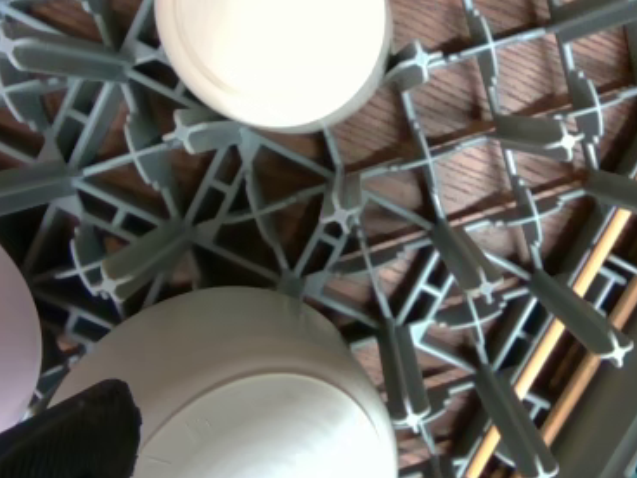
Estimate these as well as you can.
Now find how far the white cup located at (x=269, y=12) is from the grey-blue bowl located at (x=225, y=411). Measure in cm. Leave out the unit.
10.8
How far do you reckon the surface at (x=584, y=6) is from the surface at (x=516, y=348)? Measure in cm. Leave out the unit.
15.9
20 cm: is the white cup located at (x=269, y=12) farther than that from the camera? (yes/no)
no
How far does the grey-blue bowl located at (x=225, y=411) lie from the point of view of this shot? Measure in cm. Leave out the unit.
16.6
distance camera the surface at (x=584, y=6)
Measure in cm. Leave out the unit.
20.0
